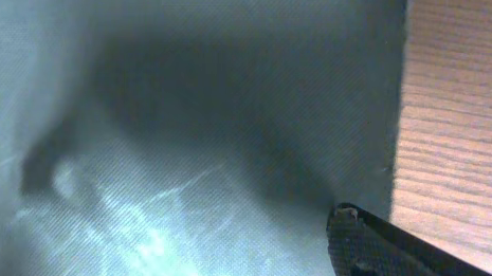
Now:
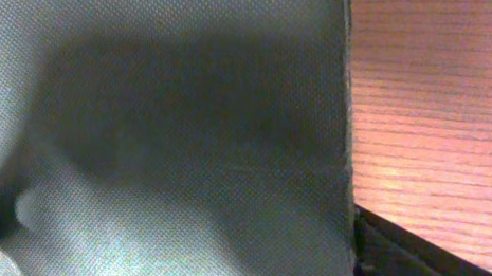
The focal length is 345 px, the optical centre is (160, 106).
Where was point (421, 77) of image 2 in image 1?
[427, 7]
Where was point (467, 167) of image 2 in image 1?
[459, 96]
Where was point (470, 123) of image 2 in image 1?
[466, 53]
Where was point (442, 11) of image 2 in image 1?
out of view
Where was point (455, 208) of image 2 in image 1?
[444, 134]
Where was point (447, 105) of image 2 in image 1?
[447, 35]
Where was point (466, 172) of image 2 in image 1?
[457, 100]
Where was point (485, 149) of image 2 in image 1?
[477, 79]
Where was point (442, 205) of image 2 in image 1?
[433, 130]
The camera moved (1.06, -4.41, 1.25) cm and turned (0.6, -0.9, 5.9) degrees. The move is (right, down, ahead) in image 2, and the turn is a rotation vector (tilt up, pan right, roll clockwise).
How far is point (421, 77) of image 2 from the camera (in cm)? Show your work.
Match in image 1: (427, 7)
Lens distortion: small
Without the rotation = (427, 7) rotated by (-0.6, 0.9, -5.9) degrees = (423, -18)
Disparity in y = -18 - 77 = -95 px
Pixels from centre = -18 - 106 = -124 px
Depth = (focal length * move down - pixels from centre * move ahead) / disparity = (345 * (-4.41) - (-124) * 1.25) / (-95) = (-1521.45 - (-155)) / (-95) = -1366.45 / (-95) = 14.4 cm
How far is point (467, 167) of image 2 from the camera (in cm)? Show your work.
Match in image 1: (459, 96)
Lens distortion: small
Without the rotation = (459, 96) rotated by (-0.6, 0.9, -5.9) degrees = (466, 68)
Disparity in y = 68 - 167 = -99 px
Pixels from centre = 68 - 106 = -38 px
Depth = (focal length * move down - pixels from centre * move ahead) / disparity = (345 * (-4.41) - (-38) * 1.25) / (-99) = (-1521.45 - (-47.5)) / (-99) = -1473.95 / (-99) = 14.9 cm
